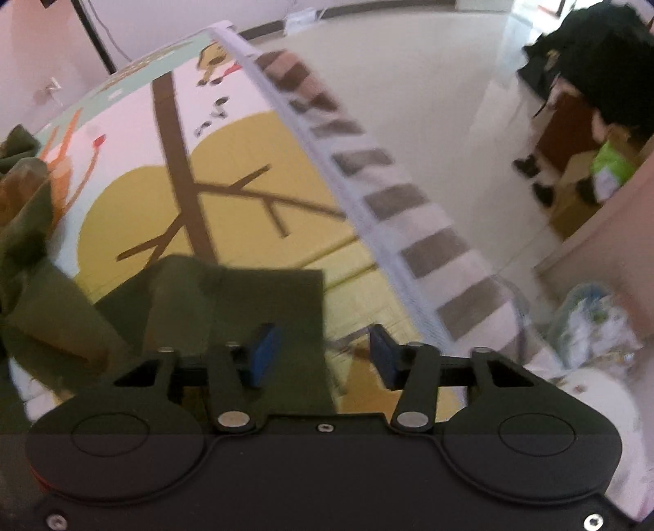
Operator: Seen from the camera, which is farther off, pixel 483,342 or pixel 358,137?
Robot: pixel 358,137
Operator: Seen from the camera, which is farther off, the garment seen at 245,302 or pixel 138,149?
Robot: pixel 138,149
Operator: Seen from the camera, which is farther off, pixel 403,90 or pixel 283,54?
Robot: pixel 403,90
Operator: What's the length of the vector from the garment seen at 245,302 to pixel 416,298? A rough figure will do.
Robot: around 11 centimeters
